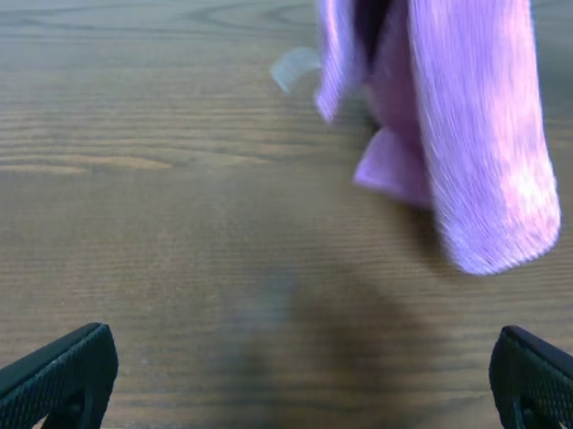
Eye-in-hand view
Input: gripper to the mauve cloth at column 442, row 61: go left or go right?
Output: right
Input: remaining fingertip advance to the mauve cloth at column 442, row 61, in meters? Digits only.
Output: 0.106
